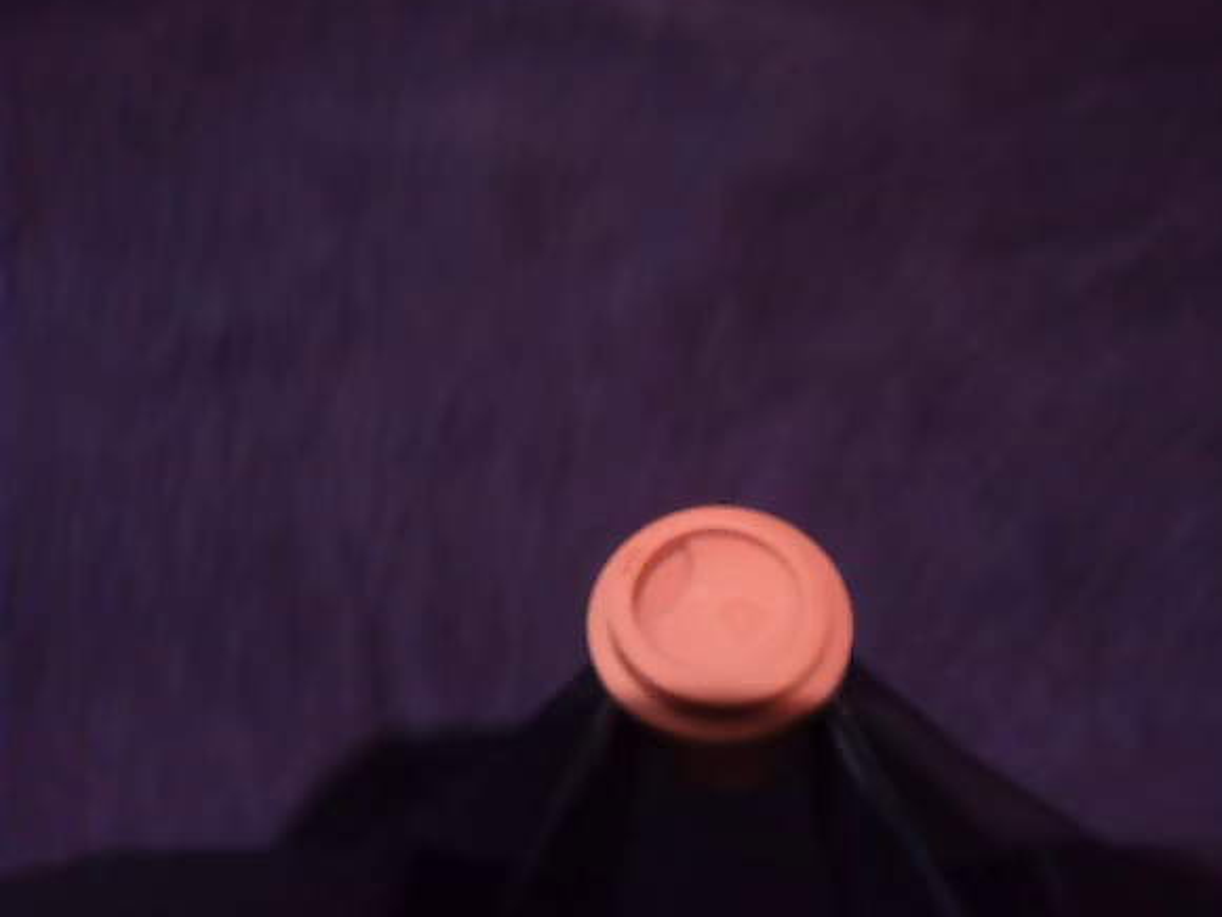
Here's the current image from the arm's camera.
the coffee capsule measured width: 27 millimetres.
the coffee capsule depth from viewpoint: 94 millimetres.
